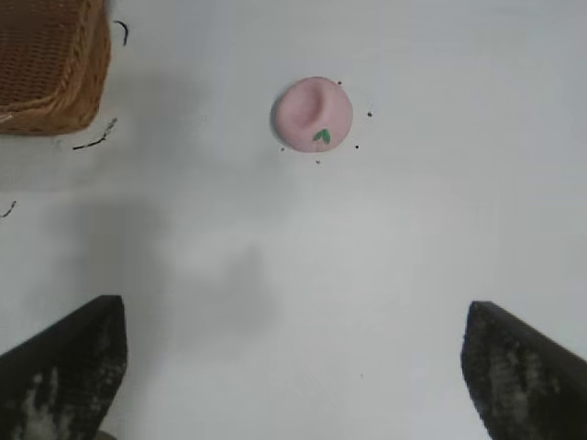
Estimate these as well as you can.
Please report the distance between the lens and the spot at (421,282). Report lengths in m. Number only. 0.370
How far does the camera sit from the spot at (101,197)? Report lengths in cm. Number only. 41.7
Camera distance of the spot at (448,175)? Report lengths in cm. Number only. 40.0
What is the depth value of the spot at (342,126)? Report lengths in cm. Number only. 39.4
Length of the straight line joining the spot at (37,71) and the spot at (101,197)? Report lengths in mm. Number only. 152
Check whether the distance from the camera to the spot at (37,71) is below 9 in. no
